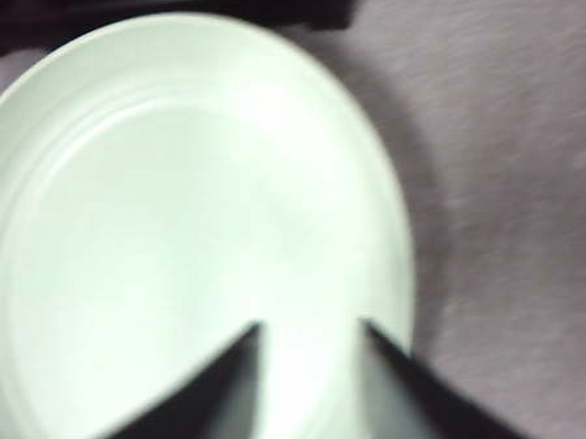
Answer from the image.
1. the depth at the green plate @ (160, 224)?
Approximately 239 mm.
2. How distant is the spot at (136, 117) from the green plate @ (160, 224)?
Approximately 48 mm.
3. How far is the spot at (206, 67) from me, looking through this camera?
Approximately 232 mm.
4. Which one is farther, camera-wise: the spot at (578, 184) or the spot at (136, 117)?
The spot at (136, 117).
5. Distance of the spot at (238, 73) from the lens?
Approximately 226 mm.
6. What's the length of the vector from the spot at (238, 73) to the spot at (26, 371)?
Approximately 152 mm.
7. What distance separates the spot at (147, 90) from the camera?
Approximately 246 mm.
8. Using depth, how far is the spot at (147, 90) from the spot at (578, 184)?
Approximately 168 mm.
